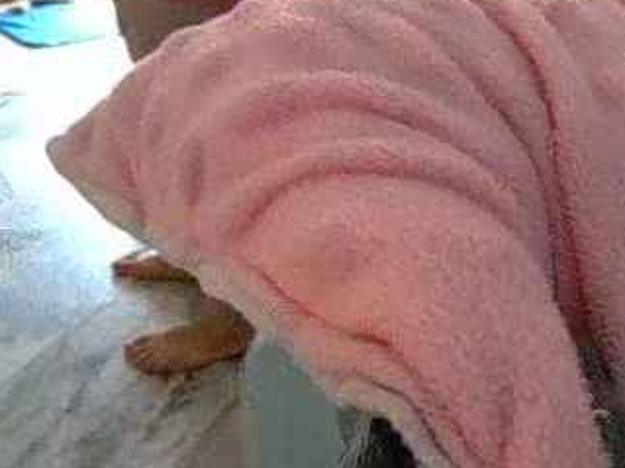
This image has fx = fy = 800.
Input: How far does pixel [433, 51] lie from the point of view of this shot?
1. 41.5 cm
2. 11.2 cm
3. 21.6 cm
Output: 2. 11.2 cm
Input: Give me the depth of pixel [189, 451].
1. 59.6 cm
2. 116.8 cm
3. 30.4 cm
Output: 2. 116.8 cm
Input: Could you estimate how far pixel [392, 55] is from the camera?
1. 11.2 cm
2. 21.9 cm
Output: 1. 11.2 cm
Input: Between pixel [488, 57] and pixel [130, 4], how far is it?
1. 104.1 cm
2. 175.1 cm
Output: 1. 104.1 cm
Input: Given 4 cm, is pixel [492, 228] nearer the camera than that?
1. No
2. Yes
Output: 1. No
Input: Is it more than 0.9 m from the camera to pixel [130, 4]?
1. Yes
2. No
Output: 1. Yes
